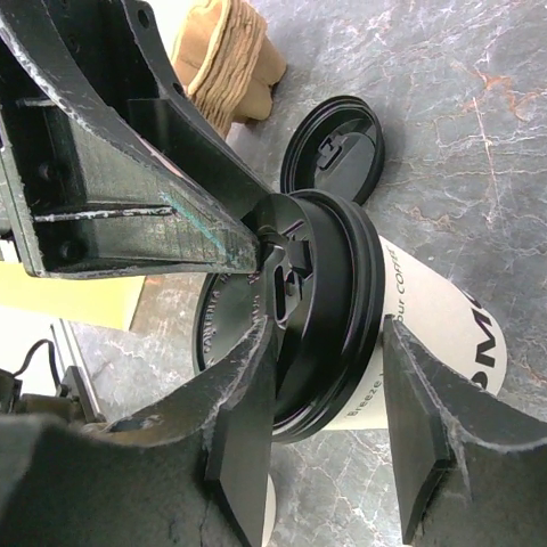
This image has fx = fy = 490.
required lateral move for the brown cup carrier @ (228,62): left
